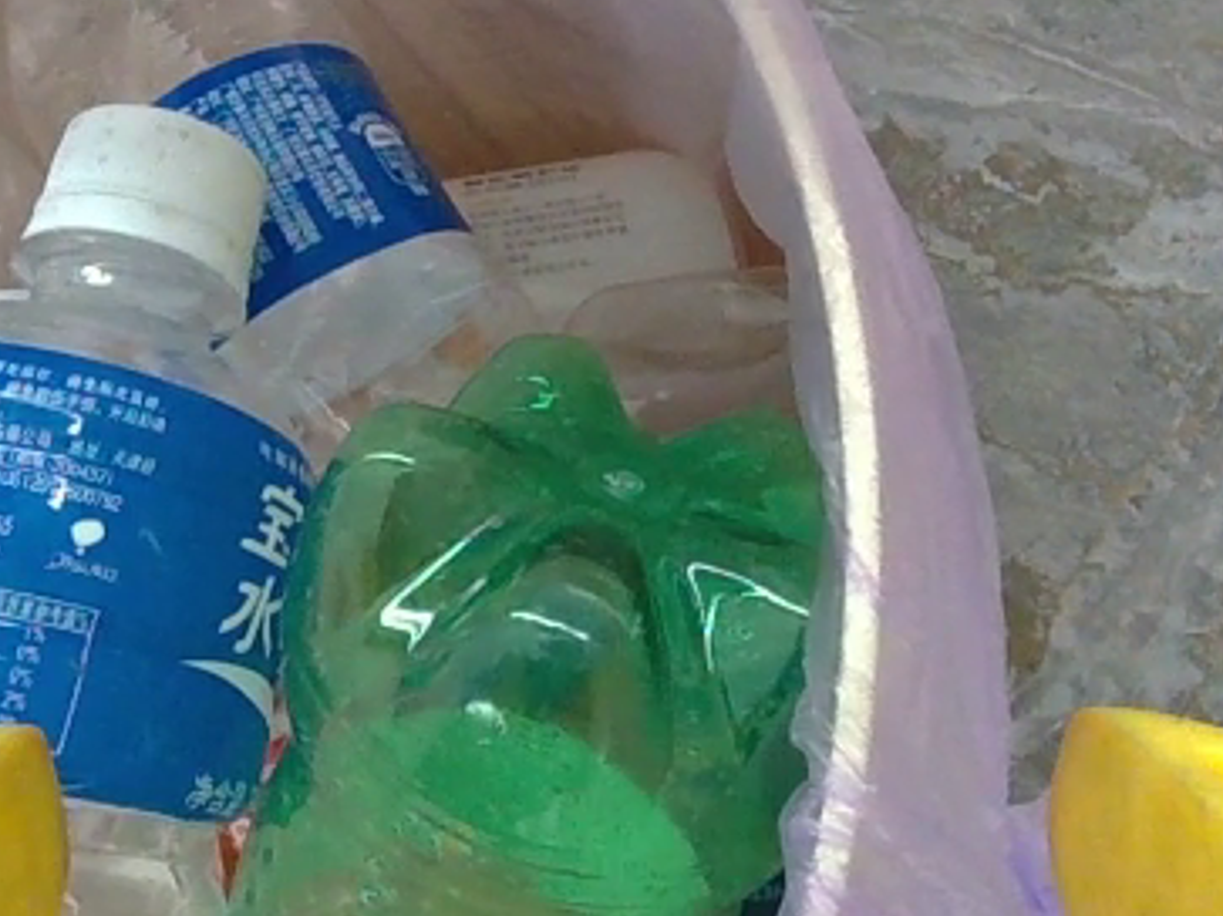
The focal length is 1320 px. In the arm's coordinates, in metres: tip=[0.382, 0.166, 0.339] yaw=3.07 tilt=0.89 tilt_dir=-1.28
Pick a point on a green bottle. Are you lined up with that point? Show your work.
Green bottle: at (540, 756)
Where the gripper would land if lowered vertically: (700, 780)
Gap right in the picture ~ -0.012 m
Gap up in the picture ~ 0.002 m
Picture right, in the arm's axes = (cos(yaw), sin(yaw)) = (cos(3.07), sin(3.07)) = (-0.997, 0.072)
Picture up, in the arm's axes = (-sin(yaw), cos(yaw)) = (-0.072, -0.997)
Move = gap right * picture right + gap up * picture up = -0.012 * (-0.997, 0.072) + 0.002 * (-0.072, -0.997) = (0.012, -0.003) m
Goal = tip + move = (0.382, 0.166) + (0.012, -0.003) = (0.394, 0.163) m
Distance to move = sqrt(0.012**2 + (-0.003)**2) = 0.012 m
Lined up (within 0.02 m)? 0.012 < 0.02, so yes
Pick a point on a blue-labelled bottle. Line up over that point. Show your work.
Blue-labelled bottle: at (18, 550)
Where the gripper would land if lowered vertically: (700, 780)
Gap right in the picture ~ -0.068 m
Gap up in the picture ~ 0.024 m
Picture right, in the arm's axes = (cos(yaw), sin(yaw)) = (cos(3.07), sin(3.07)) = (-0.997, 0.072)
Picture up, in the arm's axes = (-sin(yaw), cos(yaw)) = (-0.072, -0.997)
Move = gap right * picture right + gap up * picture up = -0.068 * (-0.997, 0.072) + 0.024 * (-0.072, -0.997) = (0.066, -0.029) m
Goal = tip + move = (0.382, 0.166) + (0.066, -0.029) = (0.448, 0.137) m
Distance to move = sqrt(0.066**2 + (-0.029)**2) = 0.072 m
Lined up before moving (within 0.02 m)? 0.072 >= 0.02, so no
